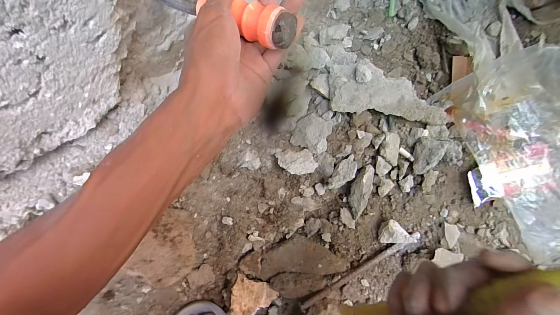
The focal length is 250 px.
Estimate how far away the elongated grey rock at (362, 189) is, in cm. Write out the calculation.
Edges: (370, 164), (353, 217)
Physical size: about 7.9 cm
Apparent size = sqrt((370 - 353)^2 + (217 - 164)^2) = 56 px
Depth = focal length * physical size / apparent size = 250 * 7.9 / 56 = 35.3 cm
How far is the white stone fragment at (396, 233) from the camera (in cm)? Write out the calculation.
Edges: (378, 234), (419, 234)
Physical size: about 5.9 cm
Apparent size = 419 - 378 = 41 px
Depth = focal length * physical size / apparent size = 250 * 5.9 / 41 = 36.0 cm
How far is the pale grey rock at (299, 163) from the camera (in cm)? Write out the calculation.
Edges: (277, 164), (317, 162)
Physical size: about 5.5 cm
Apparent size = sqrt((317 - 277)^2 + (164 - 162)^2) = 40 px
Depth = focal length * physical size / apparent size = 250 * 5.5 / 40 = 34.4 cm
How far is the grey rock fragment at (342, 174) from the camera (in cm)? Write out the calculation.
Edges: (327, 182), (357, 163)
Physical size: about 4.8 cm
Apparent size = sqrt((357 - 327)^2 + (182 - 163)^2) = 36 px
Depth = focal length * physical size / apparent size = 250 * 4.8 / 36 = 33.3 cm
